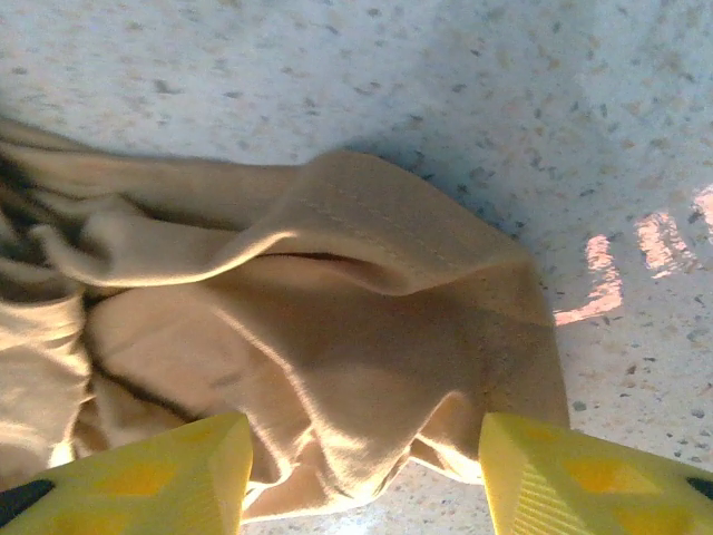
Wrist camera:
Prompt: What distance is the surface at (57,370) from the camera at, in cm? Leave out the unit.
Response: 15.2

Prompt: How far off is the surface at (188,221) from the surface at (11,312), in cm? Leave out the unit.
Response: 5.2

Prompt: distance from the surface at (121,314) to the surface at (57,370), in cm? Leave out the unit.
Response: 3.7

